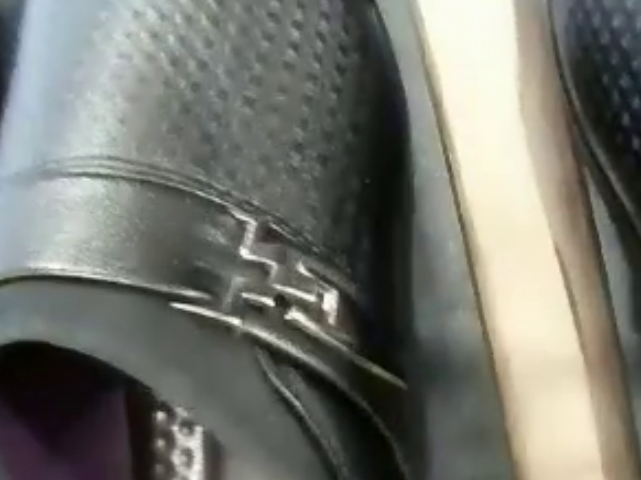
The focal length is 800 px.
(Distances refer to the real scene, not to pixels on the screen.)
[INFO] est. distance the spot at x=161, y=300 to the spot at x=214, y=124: 0.037 m
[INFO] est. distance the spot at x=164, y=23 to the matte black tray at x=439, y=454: 0.126 m
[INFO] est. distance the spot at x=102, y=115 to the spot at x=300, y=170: 0.035 m
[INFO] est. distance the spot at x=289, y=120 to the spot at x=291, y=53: 0.016 m
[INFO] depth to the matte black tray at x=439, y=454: 0.199 m
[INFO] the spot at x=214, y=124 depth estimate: 0.127 m
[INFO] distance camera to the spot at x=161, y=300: 0.101 m
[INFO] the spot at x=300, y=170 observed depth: 0.129 m
